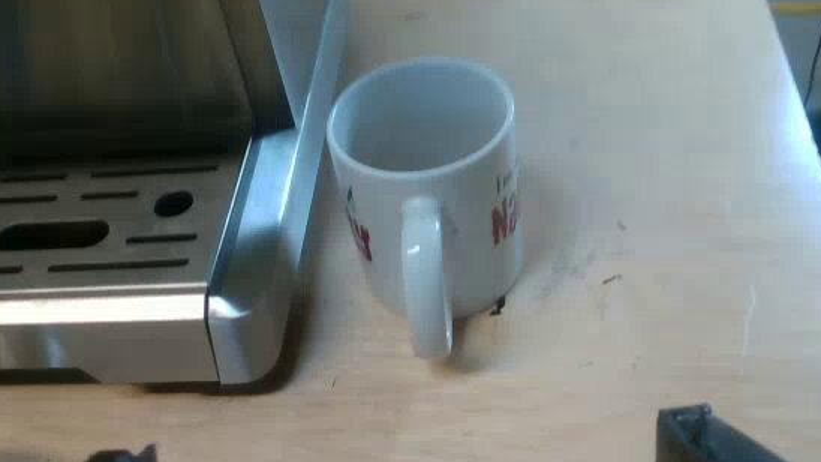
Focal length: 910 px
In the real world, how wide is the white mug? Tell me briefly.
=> Somewhere near 7.5 centimetres.
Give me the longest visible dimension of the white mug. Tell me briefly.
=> Around 13.8 centimetres, longest side.
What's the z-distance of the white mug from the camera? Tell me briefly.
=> Roughly 43.9 centimetres from the viewpoint.
